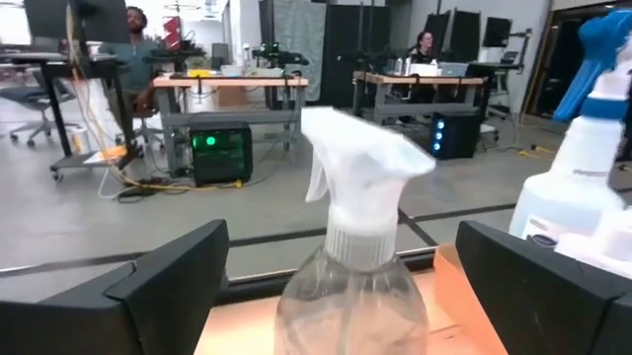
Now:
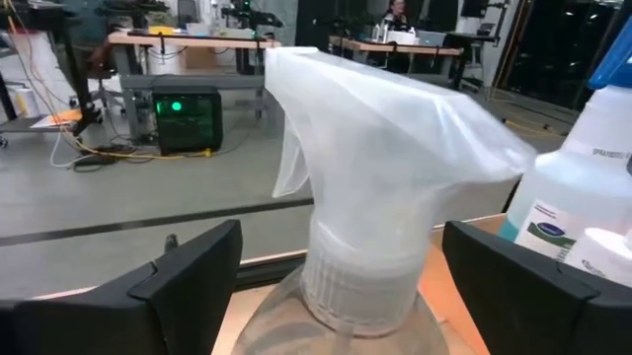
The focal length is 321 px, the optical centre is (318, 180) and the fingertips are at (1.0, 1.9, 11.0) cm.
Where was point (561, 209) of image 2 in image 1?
[550, 221]
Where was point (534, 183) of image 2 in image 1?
[527, 201]
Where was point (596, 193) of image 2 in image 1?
[577, 207]
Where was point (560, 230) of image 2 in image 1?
[551, 240]
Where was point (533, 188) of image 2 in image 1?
[527, 206]
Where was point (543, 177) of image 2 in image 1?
[534, 195]
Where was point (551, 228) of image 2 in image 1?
[544, 239]
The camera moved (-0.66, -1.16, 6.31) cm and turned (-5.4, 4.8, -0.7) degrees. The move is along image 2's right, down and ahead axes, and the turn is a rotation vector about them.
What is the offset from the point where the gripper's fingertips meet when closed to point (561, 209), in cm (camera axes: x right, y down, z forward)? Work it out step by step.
In image 1: (550, 221)
Lens distortion: small
Without the rotation = (550, 221) rotated by (5.4, -4.8, 0.7) degrees = (509, 192)
Disparity in x = 509 - 561 = -52 px
Pixels from centre = 509 - 318 = 191 px
Depth = (focal length × move right - pixels from centre × move ahead) / disparity = (321 × (-0.66) - 191 × 6.31) / (-52) = (-211.86 - 1205.21) / (-52) = -1417.07 / (-52) = 27.3 cm
Right of the camera ≈ 21.0 cm
Down from the camera ≈ 2.5 cm
From the fingertips = (right, down, depth) - fingertips = (21.0, 2.5, 27.3) - (1.0, 1.9, 11.0) = (20.0, 0.6, 16.3) cm
Would closing now pinch that exact spot? no
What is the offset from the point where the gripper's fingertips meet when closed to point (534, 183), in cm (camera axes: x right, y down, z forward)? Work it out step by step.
In image 1: (527, 201)
Lens distortion: small
Without the rotation = (527, 201) rotated by (5.4, -4.8, 0.7) degrees = (490, 173)
Disparity in x = 490 - 534 = -44 px
Pixels from centre = 490 - 318 = 172 px
Depth = (focal length × move right - pixels from centre × move ahead) / disparity = (321 × (-0.66) - 172 × 6.31) / (-44) = (-211.86 - 1085.32) / (-44) = -1297.18 / (-44) = 29.5 cm
Right of the camera ≈ 20.2 cm
Down from the camera ≈ 0.3 cm
From the fingertips = (right, down, depth) - fingertips = (20.2, 0.3, 29.5) - (1.0, 1.9, 11.0) = (19.2, -1.6, 18.5) cm
Would closing now pinch that exact spot? no
